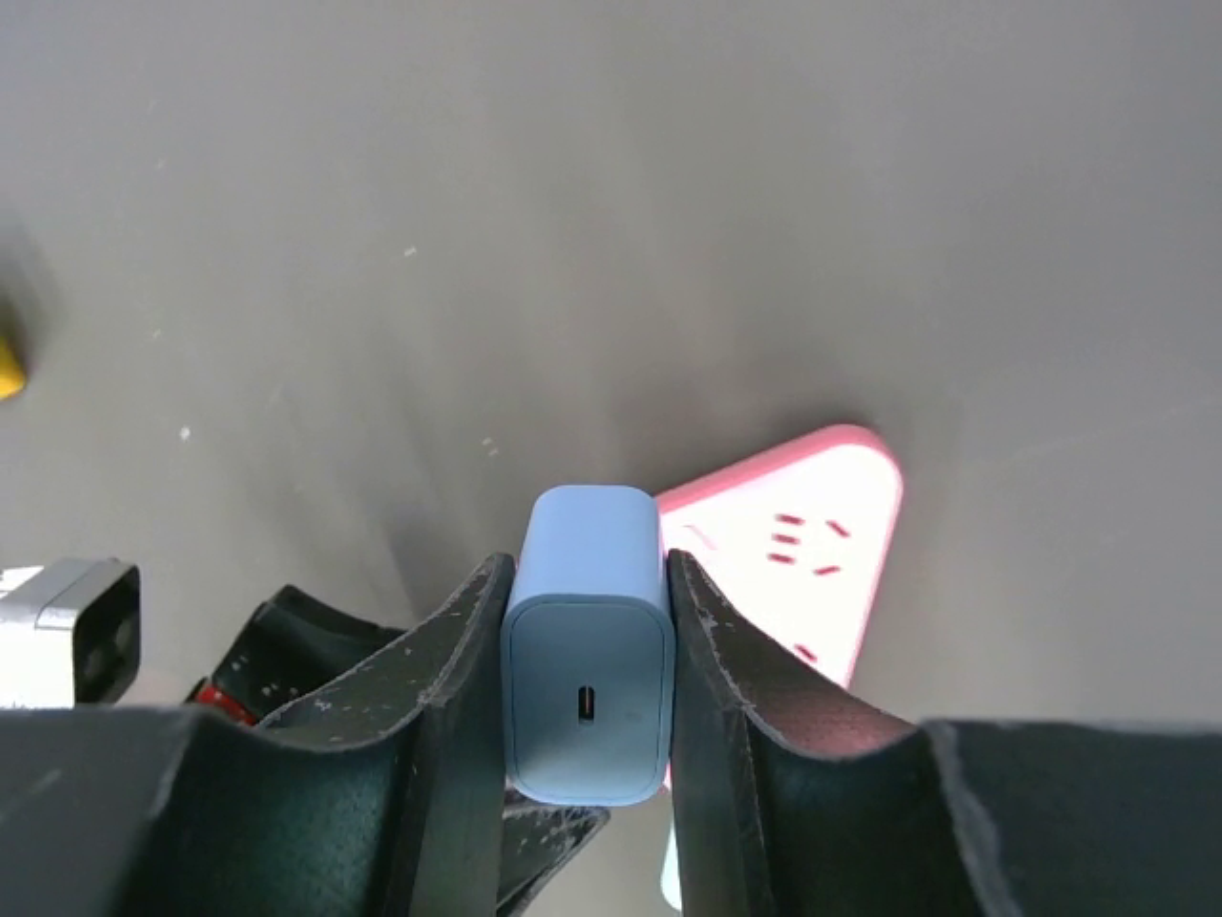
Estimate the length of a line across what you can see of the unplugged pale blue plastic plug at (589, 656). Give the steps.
Real size ≈ 5.7 cm
Edges: (589, 486), (589, 805)
Size in pixels = 805 − 486 = 319 px
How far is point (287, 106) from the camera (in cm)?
31.9
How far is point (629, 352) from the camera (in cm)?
27.6
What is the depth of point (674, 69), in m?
0.252
